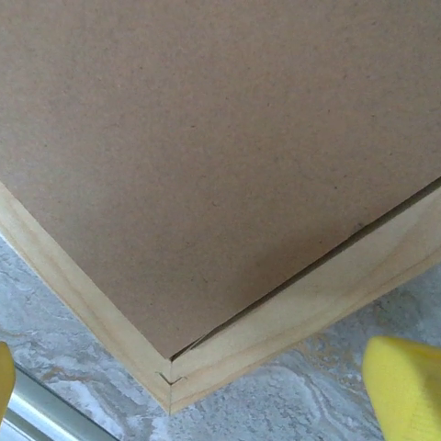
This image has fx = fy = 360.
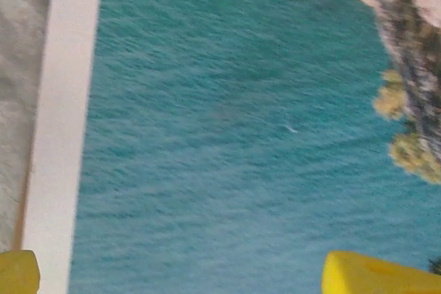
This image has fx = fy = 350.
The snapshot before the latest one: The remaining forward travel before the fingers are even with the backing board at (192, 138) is 22 millimetres.
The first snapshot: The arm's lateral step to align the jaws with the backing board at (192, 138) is 1 millimetre to the right.
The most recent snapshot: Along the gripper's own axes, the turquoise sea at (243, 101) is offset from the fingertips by 25 millimetres to the right, 23 millimetres up and 67 millimetres forward.
